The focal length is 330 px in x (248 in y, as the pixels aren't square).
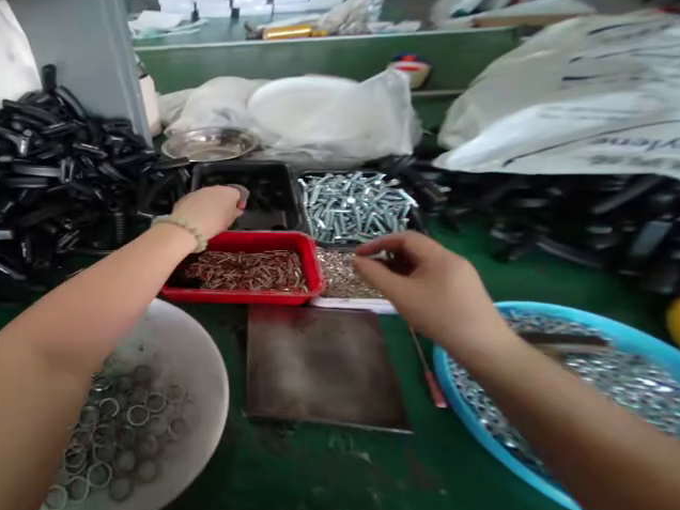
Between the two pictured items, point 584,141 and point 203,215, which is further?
point 584,141

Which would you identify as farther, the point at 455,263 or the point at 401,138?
the point at 401,138

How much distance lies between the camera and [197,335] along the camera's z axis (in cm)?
36.3

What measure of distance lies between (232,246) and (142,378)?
0.811 feet

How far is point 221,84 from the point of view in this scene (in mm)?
656

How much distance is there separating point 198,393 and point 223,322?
0.119 m

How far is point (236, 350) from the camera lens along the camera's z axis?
15.44 inches

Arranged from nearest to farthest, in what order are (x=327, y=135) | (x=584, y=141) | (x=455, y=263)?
(x=455, y=263) < (x=584, y=141) < (x=327, y=135)

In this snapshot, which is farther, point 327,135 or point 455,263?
point 327,135

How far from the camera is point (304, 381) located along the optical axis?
0.379 metres

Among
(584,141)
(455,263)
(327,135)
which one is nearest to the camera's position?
(455,263)

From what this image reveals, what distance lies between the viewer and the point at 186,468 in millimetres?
285

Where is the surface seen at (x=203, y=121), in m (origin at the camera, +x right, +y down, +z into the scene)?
(-0.261, -0.373, 0.623)

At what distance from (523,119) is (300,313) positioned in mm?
457

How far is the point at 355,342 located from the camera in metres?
0.426

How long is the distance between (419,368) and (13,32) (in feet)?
2.678

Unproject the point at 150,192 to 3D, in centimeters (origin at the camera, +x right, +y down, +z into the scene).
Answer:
(-26.5, -12.3, 42.7)

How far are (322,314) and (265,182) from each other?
0.320m

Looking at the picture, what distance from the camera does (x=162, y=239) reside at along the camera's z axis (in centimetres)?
27.8

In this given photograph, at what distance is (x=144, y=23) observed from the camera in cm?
125.1

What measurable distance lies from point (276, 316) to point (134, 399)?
0.201m

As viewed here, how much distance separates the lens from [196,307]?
1.382 ft

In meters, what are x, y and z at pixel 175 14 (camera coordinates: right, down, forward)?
(-0.730, -1.595, 1.355)
